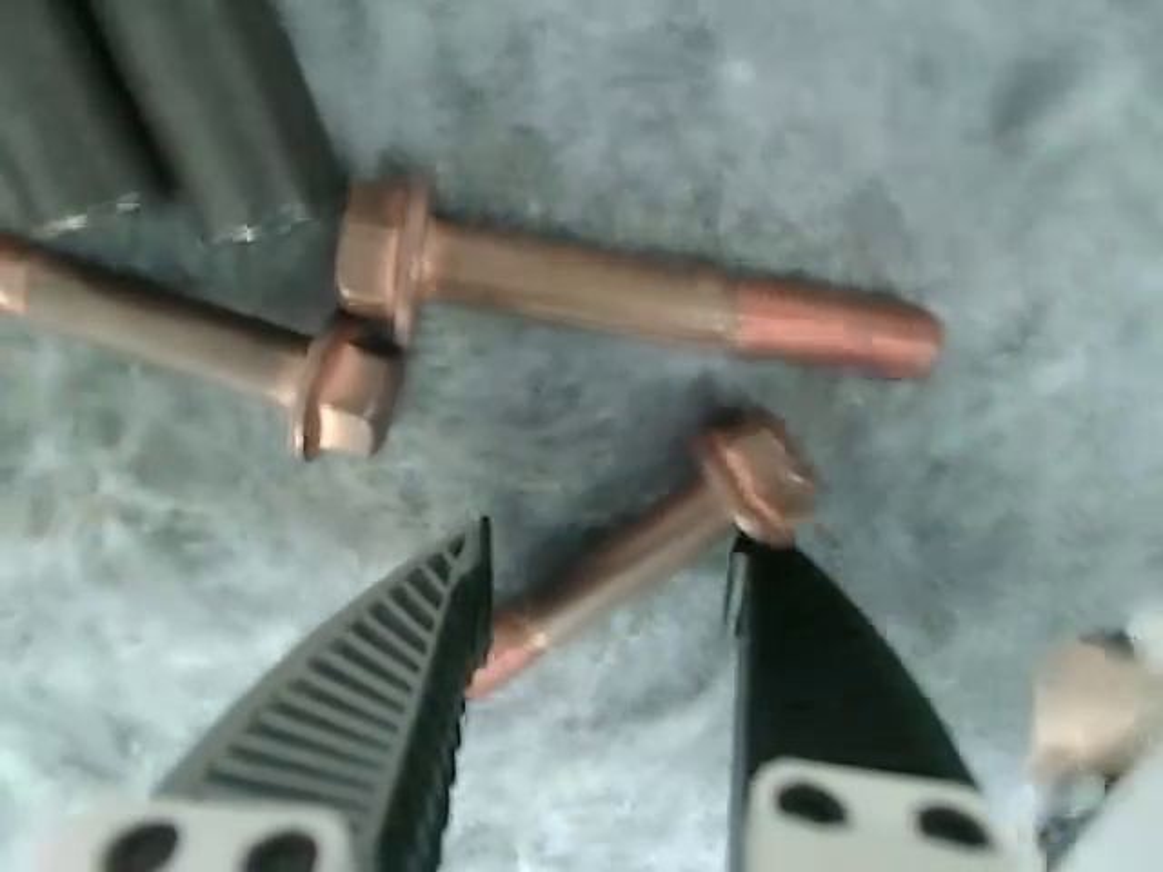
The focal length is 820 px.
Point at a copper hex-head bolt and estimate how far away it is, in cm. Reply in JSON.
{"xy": [406, 258], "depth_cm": 9.5}
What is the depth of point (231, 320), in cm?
10.7
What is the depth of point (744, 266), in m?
0.11
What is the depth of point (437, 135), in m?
0.10
